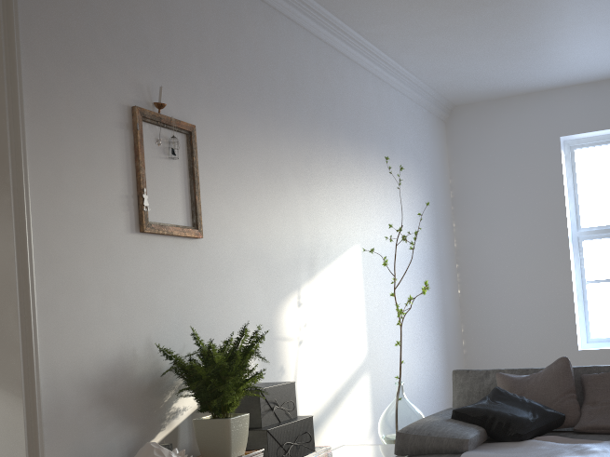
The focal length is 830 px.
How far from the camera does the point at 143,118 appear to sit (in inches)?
124

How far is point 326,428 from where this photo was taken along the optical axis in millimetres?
4277

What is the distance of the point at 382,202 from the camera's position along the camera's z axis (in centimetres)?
542

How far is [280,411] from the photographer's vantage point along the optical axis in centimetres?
344

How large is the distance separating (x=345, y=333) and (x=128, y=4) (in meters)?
2.22

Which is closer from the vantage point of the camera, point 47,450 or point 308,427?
point 47,450

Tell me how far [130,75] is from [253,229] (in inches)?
38.8

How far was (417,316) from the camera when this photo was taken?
19.1 ft

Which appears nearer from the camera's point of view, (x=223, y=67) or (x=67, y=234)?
(x=67, y=234)

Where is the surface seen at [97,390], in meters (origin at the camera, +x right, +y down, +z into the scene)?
(-0.69, 0.54, 2.75)

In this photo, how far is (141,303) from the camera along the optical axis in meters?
3.02

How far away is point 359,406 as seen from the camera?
185 inches

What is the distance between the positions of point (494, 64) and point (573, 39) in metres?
0.61

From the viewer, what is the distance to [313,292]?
433 centimetres

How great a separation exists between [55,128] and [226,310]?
114cm

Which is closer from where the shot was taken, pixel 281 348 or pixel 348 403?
pixel 281 348

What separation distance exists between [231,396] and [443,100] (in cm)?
430

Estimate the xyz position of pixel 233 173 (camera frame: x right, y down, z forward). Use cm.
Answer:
(-32, -24, 373)

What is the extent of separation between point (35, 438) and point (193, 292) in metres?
1.00

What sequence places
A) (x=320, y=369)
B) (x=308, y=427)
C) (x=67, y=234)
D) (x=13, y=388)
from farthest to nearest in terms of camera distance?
1. (x=320, y=369)
2. (x=308, y=427)
3. (x=67, y=234)
4. (x=13, y=388)

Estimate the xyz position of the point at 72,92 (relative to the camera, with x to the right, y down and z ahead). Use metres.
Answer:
(-0.78, -0.45, 2.83)

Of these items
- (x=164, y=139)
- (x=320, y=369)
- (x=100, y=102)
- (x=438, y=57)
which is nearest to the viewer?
(x=100, y=102)

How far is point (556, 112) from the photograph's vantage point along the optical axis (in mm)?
6614
